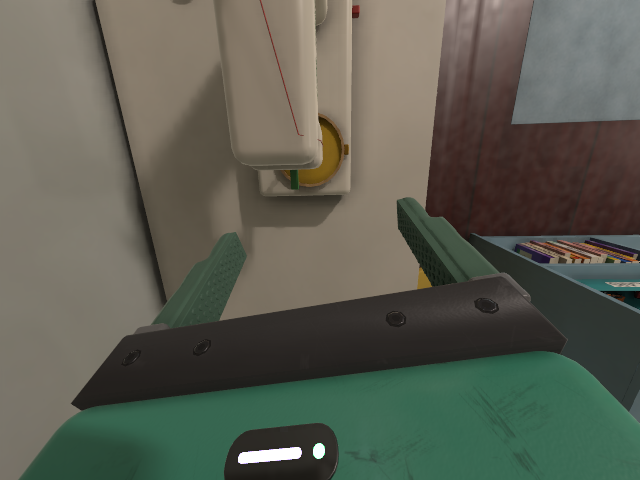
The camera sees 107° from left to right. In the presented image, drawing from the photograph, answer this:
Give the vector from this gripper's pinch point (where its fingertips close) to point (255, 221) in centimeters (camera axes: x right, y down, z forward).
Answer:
(-12.8, -3.1, 33.0)

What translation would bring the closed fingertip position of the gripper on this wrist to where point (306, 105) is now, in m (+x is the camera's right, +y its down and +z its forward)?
(-0.010, -0.113, 0.061)

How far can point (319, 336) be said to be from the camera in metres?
0.058

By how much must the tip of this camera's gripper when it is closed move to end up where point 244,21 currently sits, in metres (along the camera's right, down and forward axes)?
(-0.060, -0.172, 0.043)

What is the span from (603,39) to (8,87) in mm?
1788

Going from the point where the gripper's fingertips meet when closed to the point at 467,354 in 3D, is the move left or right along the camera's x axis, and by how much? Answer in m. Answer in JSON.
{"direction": "right", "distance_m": 0.032}

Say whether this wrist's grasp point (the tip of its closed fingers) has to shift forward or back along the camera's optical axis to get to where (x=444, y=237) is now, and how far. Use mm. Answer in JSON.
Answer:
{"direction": "back", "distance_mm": 52}

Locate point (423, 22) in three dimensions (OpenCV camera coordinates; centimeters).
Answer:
(16.2, -34.1, 37.5)

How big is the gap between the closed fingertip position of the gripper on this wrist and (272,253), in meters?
0.363

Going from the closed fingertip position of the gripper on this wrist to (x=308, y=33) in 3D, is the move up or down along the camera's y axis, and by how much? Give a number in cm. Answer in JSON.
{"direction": "up", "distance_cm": 16.7}

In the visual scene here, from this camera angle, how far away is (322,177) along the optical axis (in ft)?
1.312

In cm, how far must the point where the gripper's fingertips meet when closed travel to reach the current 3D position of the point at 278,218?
33.8

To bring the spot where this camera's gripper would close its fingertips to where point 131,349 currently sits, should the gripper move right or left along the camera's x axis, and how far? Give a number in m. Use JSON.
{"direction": "left", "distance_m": 0.051}

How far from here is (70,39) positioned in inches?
14.44

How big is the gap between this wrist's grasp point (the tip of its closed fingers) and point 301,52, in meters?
0.159

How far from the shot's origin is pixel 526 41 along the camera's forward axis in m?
0.984

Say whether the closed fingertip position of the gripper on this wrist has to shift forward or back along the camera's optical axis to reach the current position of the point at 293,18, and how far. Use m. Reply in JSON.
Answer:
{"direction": "forward", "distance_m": 0.041}

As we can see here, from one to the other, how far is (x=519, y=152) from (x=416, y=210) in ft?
4.505

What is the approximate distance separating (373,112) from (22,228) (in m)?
0.530

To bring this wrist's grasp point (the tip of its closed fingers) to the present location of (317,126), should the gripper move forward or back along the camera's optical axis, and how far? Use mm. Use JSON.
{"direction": "forward", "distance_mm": 92}
